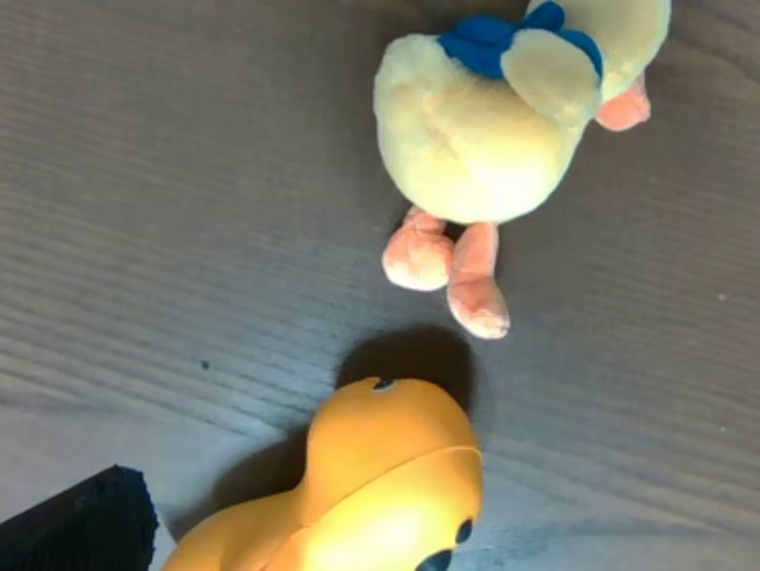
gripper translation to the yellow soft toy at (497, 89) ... 12 millimetres right, 31 millimetres up and 139 millimetres forward.
